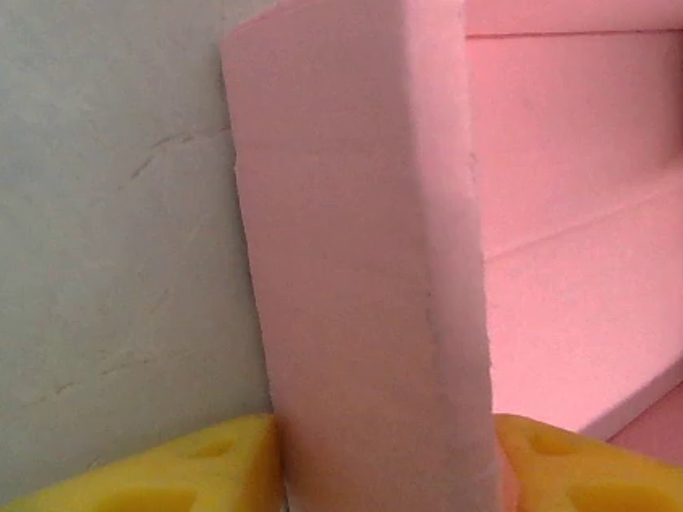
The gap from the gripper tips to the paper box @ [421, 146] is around 55 millimetres.
